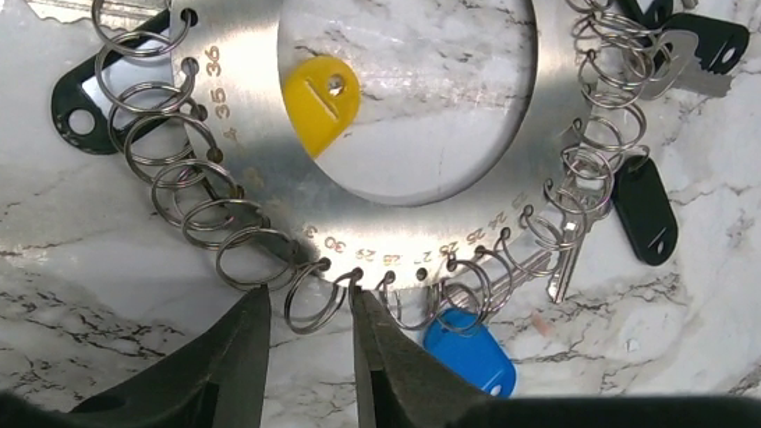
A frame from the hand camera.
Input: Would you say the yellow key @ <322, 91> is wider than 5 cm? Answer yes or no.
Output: no
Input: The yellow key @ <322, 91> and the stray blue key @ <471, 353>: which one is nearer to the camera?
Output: It looks like the yellow key is nearer.
